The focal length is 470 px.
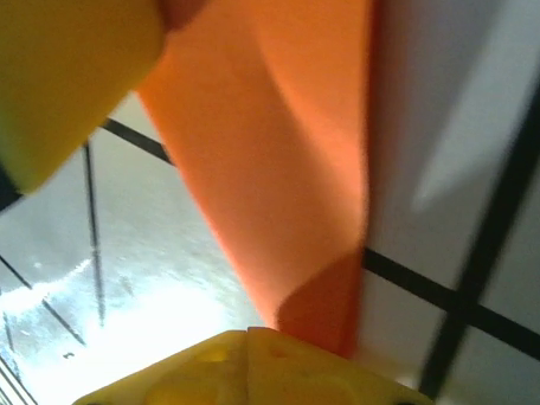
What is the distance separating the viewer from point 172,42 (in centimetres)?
8.6

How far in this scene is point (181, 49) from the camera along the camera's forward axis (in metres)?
0.09

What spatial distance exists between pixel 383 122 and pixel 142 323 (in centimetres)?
10.3

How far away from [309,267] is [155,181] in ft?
0.15

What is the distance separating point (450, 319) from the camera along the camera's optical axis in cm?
7.3

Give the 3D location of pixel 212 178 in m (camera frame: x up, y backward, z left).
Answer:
(0.005, -0.094, 0.012)

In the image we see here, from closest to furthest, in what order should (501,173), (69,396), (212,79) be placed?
1. (501,173)
2. (212,79)
3. (69,396)

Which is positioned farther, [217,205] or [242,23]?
[217,205]

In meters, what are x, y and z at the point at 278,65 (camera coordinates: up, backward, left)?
(0.022, -0.074, -0.001)

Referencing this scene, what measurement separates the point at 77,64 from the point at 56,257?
0.380ft

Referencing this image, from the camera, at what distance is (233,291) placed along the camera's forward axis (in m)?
0.11

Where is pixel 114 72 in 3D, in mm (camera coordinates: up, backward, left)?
(23, -79, 27)

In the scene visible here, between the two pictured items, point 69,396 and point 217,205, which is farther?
point 69,396

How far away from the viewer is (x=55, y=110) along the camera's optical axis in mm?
72

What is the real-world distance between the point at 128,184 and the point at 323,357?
0.07 metres

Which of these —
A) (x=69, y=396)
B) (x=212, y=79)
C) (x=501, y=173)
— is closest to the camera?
(x=501, y=173)

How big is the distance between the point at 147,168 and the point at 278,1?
0.06m

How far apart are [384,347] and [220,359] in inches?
1.12

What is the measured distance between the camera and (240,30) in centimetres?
7.6

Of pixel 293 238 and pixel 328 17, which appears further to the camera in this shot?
pixel 293 238

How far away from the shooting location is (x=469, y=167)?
0.208 feet

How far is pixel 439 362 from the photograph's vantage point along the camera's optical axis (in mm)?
78

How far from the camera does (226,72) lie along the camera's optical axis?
0.08 metres
